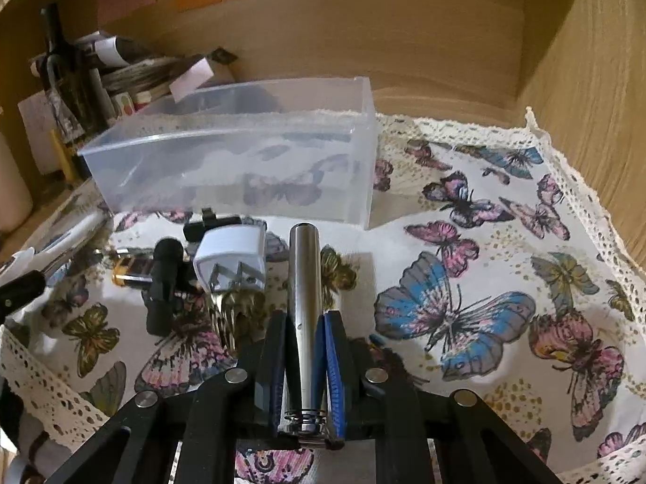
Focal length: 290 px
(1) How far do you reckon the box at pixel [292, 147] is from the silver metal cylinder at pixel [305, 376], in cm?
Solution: 13.2 cm.
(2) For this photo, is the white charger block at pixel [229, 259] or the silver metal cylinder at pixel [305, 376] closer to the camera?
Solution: The silver metal cylinder.
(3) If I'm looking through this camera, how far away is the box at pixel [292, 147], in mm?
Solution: 172 mm.
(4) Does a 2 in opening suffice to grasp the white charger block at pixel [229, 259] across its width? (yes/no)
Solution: Yes.
